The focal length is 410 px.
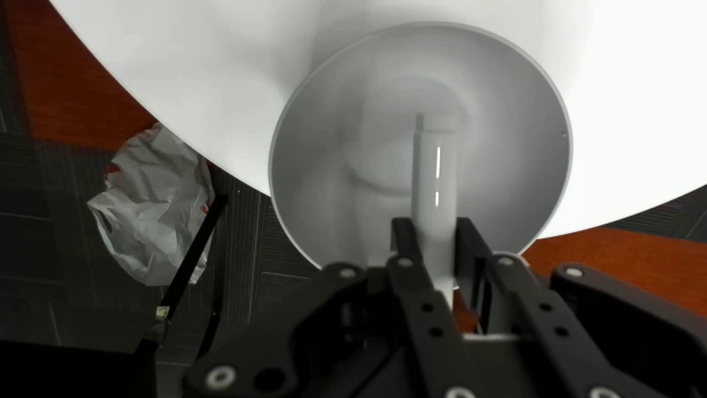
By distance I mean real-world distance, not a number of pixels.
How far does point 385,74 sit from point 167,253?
2.854 ft

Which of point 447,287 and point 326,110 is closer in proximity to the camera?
point 447,287

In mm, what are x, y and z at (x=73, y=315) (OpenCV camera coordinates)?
(-974, 396, 1398)

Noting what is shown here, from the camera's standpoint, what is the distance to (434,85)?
256 mm

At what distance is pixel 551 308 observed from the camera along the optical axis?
0.320 ft

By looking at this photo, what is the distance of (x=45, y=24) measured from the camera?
93.3 cm

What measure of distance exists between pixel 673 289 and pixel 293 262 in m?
1.36

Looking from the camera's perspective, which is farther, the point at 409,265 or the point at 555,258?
the point at 555,258

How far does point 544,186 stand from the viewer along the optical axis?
0.22 metres

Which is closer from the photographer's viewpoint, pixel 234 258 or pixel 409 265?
pixel 409 265

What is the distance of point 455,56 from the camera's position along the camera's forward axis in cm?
23.3

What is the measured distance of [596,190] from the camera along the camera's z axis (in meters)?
0.33

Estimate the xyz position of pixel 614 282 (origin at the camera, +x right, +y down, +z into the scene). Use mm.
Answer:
(73, 23, 116)

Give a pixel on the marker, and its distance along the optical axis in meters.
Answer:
(435, 179), 0.156 meters

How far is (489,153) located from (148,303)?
1435 mm

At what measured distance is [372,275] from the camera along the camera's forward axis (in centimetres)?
12.9

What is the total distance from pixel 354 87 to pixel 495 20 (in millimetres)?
98

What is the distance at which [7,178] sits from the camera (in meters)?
1.12
